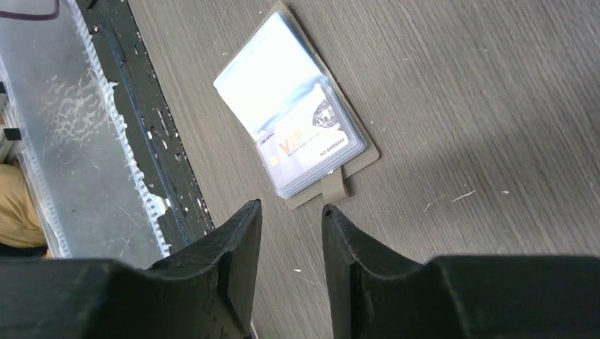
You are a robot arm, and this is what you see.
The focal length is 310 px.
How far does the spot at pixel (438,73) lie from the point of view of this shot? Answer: 21.0 cm
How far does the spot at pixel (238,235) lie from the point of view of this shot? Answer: 10.1 cm
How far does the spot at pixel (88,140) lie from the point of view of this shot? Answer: 50.6 cm
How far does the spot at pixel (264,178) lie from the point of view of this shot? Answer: 31.2 cm
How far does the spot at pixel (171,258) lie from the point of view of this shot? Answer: 8.3 cm
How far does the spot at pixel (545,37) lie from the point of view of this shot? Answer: 17.6 cm
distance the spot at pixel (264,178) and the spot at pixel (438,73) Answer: 18.1 cm
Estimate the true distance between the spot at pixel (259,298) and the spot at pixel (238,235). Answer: 27.3 cm
